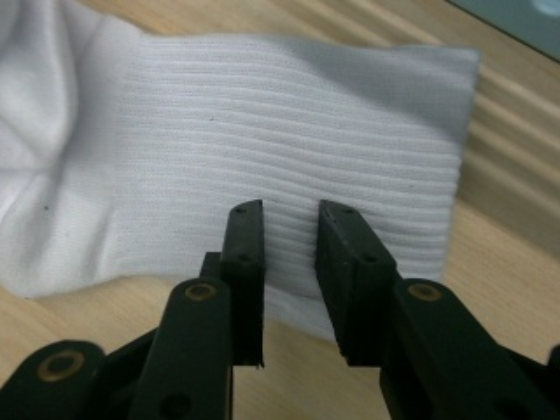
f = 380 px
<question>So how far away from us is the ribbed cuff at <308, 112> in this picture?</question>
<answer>9.4 centimetres</answer>
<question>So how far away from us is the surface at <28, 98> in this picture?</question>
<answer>10.4 centimetres</answer>
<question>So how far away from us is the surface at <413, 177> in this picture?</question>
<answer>9.3 centimetres</answer>
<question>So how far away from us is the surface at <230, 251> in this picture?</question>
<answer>7.6 centimetres</answer>
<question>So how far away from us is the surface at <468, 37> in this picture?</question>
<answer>11.2 centimetres</answer>
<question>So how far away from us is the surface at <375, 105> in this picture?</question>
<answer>9.3 centimetres</answer>
